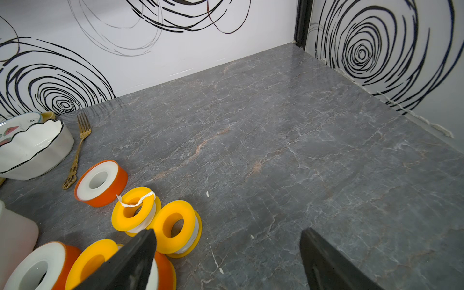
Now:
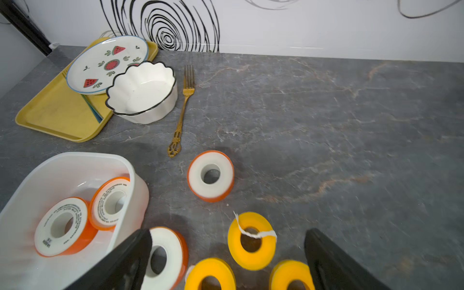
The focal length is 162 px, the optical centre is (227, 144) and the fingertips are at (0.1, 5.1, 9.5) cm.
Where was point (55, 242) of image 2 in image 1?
out of view
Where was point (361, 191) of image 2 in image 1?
[225, 138]
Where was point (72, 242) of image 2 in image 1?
out of view
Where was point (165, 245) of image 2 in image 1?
[48, 257]
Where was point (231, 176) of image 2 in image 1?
[117, 172]
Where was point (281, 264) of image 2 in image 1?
[160, 210]
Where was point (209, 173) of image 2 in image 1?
[99, 181]
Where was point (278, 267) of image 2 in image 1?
[158, 213]
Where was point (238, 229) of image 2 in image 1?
[121, 206]
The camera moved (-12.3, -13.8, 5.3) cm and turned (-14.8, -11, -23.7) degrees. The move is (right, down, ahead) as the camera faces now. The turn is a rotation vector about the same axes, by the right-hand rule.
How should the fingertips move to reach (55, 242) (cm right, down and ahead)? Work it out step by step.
In image 1: out of view, so can't triangulate
Depth: about 21.3 cm
Right of the camera: about -22.6 cm
Down from the camera: about 12.1 cm
Offset = (right, down, depth) - fingertips = (-22.6, 12.1, 21.3) - (0.1, 5.1, 9.5) = (-22.7, 7.0, 11.8) cm
Would closing now pinch that exact spot? no
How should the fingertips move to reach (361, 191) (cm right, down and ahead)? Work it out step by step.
In image 1: (225, 138)
Lens distortion: small
Corrected for the turn = (225, 138) rotated by (14.8, 11, 23.7) degrees = (268, 102)
Parallax in x = 268 - 361 = -93 px
Pixels from centre = 268 - 227 = 41 px
Depth = (focal length * move right - pixels from centre * move ahead) / parallax = (162 * (-12.3) - 41 * 5.3) / (-93) = (-1992.6 - 217.3) / (-93) = -2209.9 / (-93) = 23.8 cm
Right of the camera: about 19.8 cm
Down from the camera: about 6.4 cm
Offset = (right, down, depth) - fingertips = (19.8, 6.4, 23.8) - (0.1, 5.1, 9.5) = (19.7, 1.3, 14.3) cm
Would closing now pinch that exact spot? no
